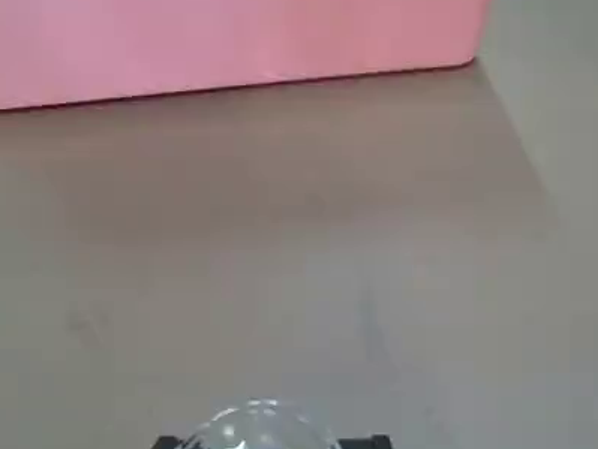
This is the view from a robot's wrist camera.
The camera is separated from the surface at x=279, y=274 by 227 millimetres.
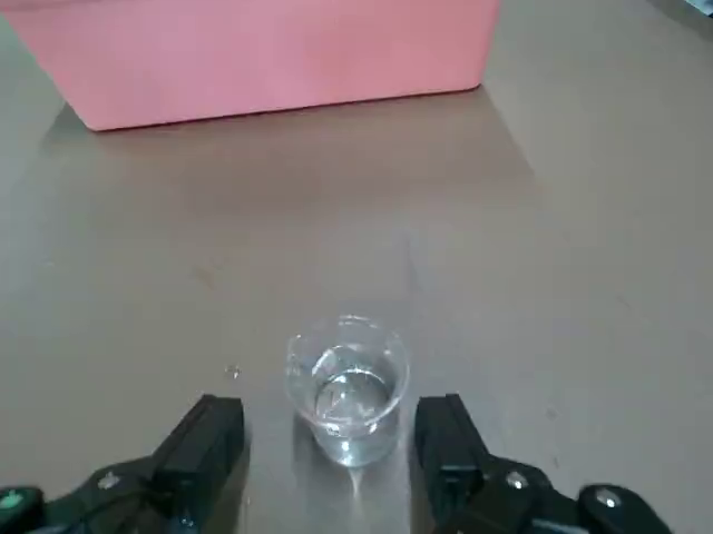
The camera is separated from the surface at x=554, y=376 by 176 millimetres.
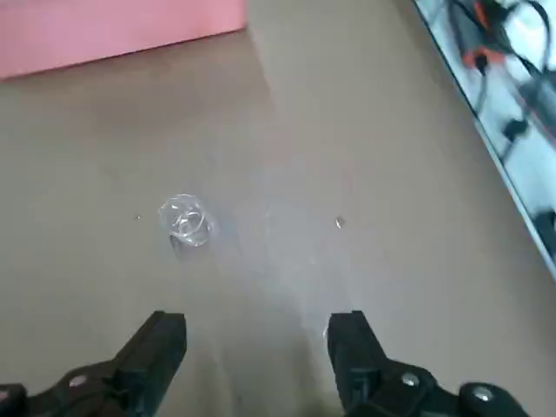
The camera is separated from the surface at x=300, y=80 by 395 millimetres.
